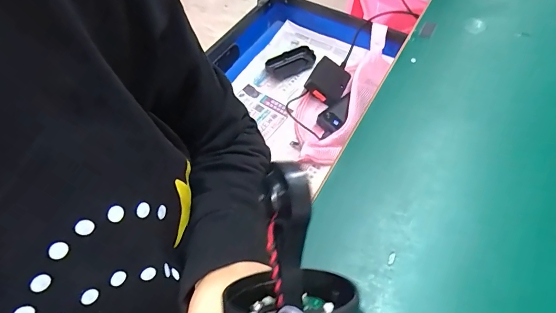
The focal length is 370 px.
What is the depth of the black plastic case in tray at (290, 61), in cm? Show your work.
Endpoints: (267, 73), (314, 53)
True size ≈ 11.1 cm
Size in pixels = √((314 - 267)² + (73 - 53)²) = 51 px
Distance = focal length × true size / size in pixels = 370 × 11.1 / 51 = 80.5 cm
